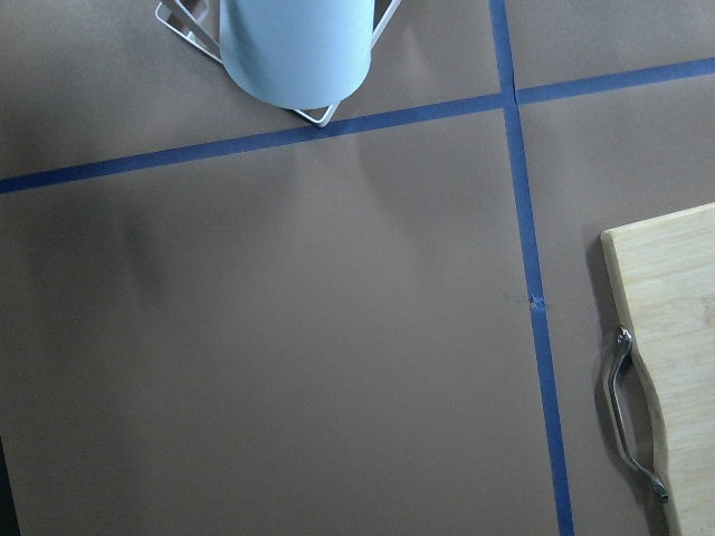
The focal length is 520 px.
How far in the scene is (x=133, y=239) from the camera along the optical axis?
13.79 inches

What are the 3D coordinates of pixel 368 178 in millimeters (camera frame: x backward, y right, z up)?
(-339, 7, 61)

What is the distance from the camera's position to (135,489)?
35.6 centimetres

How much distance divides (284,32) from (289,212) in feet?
0.48

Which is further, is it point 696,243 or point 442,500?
point 442,500

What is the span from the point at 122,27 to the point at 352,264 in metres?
0.22

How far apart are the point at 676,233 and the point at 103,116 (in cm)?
37.4

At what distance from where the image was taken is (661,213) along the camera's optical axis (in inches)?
12.89

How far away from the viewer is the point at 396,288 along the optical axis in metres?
0.34

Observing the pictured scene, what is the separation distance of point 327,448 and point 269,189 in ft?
0.58

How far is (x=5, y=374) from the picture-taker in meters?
0.36

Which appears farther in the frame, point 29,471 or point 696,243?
point 29,471

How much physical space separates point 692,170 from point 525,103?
0.368 ft

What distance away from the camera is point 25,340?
35.7cm

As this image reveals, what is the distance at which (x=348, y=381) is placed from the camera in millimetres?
345

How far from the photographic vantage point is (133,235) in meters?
0.35

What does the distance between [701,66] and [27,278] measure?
462 mm

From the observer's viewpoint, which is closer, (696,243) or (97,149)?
(696,243)

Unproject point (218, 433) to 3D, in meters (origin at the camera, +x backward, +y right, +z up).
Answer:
(-0.352, -0.094, -0.110)

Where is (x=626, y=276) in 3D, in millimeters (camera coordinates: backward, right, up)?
(-317, 164, -3)

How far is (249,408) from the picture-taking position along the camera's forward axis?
13.77 inches
